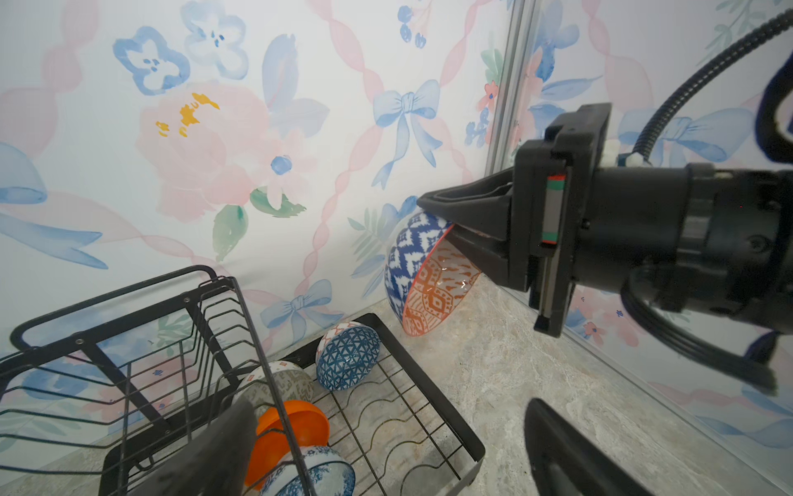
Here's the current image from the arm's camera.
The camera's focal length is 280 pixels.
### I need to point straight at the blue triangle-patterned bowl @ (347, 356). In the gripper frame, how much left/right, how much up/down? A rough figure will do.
Left 7 cm; down 26 cm

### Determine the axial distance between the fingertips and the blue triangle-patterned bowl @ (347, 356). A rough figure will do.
28 cm

